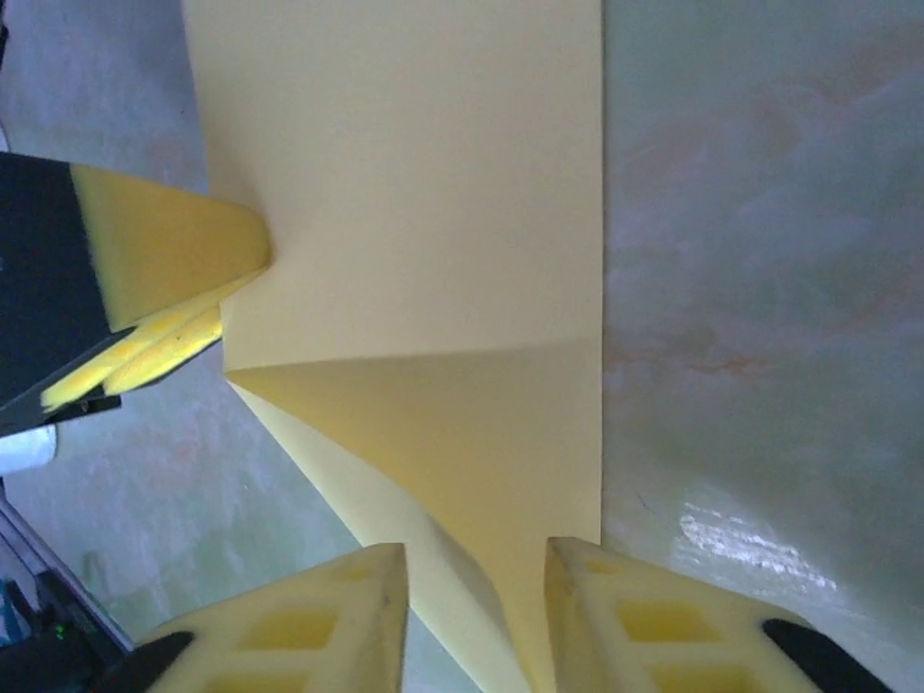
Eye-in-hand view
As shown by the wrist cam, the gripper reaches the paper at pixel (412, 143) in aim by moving up.
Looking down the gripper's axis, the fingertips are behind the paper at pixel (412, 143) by 0.077 m.
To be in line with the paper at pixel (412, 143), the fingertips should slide 0.015 m left.
